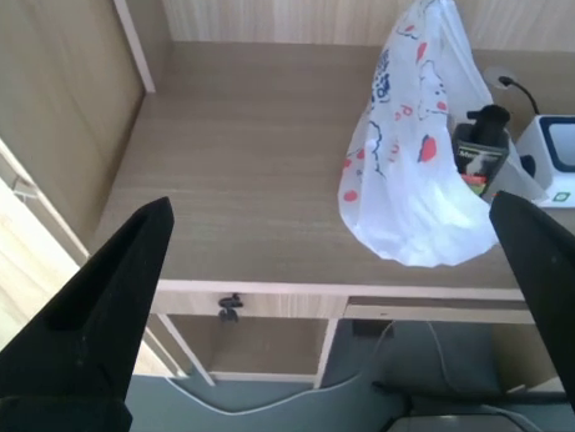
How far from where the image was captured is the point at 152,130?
611 mm

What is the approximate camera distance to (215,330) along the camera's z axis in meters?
1.031

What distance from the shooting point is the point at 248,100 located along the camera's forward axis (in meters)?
0.654

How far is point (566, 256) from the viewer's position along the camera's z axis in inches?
3.72

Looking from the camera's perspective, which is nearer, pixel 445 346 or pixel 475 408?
pixel 475 408

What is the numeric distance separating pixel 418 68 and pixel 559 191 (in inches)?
9.36

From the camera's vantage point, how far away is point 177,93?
66.1 centimetres

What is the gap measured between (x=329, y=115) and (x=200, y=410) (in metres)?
0.811

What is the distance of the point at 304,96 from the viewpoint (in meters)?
0.660

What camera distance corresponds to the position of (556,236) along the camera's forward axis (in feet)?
0.328

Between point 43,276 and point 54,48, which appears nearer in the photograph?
point 54,48

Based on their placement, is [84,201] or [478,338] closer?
[84,201]

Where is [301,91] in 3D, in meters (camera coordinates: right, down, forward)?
(0.020, -0.198, 0.668)

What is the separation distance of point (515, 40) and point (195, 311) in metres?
0.696

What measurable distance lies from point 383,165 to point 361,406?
78.3 cm

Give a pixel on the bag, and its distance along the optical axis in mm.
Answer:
(410, 156), 434 mm

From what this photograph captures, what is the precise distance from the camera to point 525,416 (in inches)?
40.63

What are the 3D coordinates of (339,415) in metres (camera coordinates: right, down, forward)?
(0.129, 0.500, 1.031)
